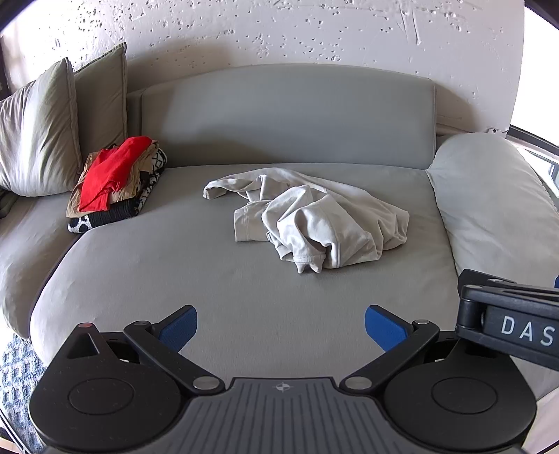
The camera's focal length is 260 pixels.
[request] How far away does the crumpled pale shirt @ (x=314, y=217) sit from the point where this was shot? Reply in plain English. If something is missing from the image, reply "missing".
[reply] Depth: 349 millimetres.
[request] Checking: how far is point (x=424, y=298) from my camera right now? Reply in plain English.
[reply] I'd say 320 millimetres.
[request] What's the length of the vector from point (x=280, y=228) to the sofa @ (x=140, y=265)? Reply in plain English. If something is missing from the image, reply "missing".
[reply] ~246 millimetres
